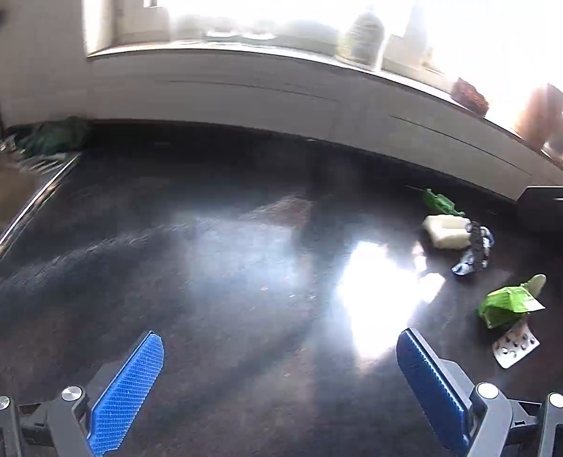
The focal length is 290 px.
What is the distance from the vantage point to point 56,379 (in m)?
0.177

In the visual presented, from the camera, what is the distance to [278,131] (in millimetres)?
471

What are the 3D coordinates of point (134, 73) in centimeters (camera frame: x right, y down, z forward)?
(-24.8, -27.0, 40.0)

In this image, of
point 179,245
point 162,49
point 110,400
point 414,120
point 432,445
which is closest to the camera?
point 110,400

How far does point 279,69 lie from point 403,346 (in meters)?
0.418

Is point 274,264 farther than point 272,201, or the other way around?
point 272,201

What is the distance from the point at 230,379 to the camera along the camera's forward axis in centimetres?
21.8

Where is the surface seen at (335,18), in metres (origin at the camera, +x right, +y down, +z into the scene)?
(0.092, -0.361, 0.395)

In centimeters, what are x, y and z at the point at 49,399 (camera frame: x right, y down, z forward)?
(-20.8, 14.7, 16.1)

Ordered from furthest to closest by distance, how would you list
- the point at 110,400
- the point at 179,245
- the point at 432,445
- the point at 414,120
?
1. the point at 414,120
2. the point at 179,245
3. the point at 432,445
4. the point at 110,400

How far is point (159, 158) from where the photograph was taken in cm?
44.5

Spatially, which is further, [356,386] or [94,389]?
[356,386]

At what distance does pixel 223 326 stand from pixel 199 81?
375 millimetres

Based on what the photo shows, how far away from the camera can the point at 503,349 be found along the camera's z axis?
268 mm

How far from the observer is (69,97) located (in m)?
0.419

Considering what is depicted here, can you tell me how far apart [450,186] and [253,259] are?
40.7cm

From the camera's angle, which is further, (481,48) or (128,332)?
(481,48)

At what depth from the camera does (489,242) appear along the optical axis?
384mm

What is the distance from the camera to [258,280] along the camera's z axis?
0.299 m

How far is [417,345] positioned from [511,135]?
0.542 m

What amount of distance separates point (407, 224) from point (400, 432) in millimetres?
297

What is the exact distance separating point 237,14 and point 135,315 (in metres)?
0.470

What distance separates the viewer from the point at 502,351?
0.873 ft
